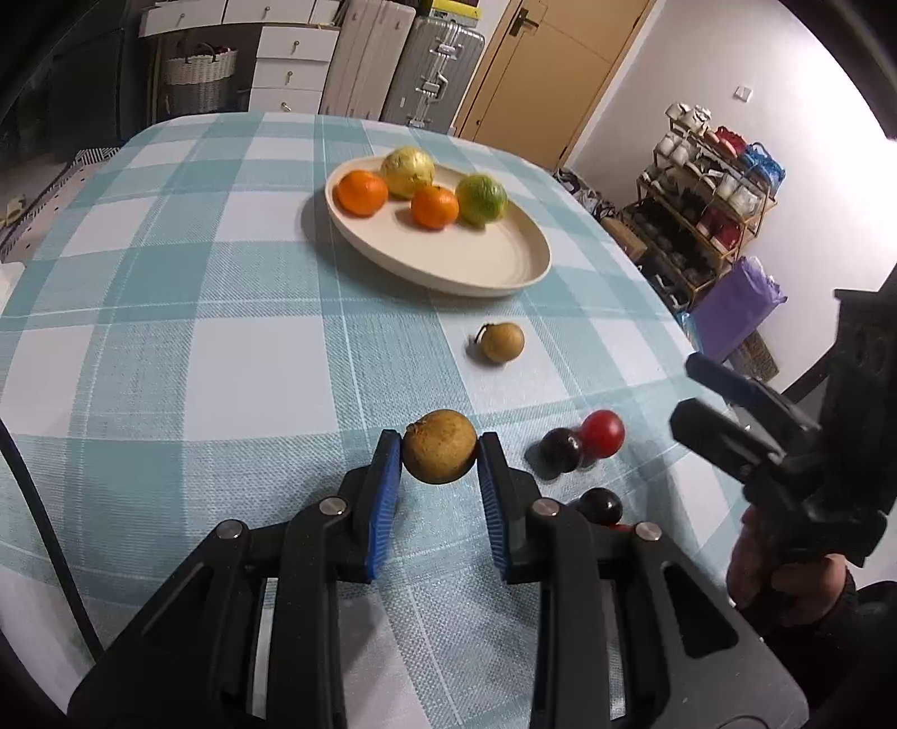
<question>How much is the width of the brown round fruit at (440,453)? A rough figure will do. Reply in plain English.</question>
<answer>In reality, the brown round fruit at (440,453) is 26 mm wide.</answer>
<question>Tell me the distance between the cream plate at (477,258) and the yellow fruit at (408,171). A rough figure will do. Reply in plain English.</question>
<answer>Measured point to point, the cream plate and the yellow fruit at (408,171) are 97 mm apart.</answer>
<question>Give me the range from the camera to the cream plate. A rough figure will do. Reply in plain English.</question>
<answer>The z-distance from the camera to the cream plate is 277 mm.</answer>
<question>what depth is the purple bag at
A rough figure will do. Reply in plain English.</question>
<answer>In this image, the depth of the purple bag is roughly 1058 mm.</answer>
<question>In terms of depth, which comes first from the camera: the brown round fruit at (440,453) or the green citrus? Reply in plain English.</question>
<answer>Depth-wise, of the brown round fruit at (440,453) and the green citrus, the nearer is the brown round fruit.</answer>
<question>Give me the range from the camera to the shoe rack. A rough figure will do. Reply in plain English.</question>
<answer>The camera's distance to the shoe rack comes out to 1167 mm.</answer>
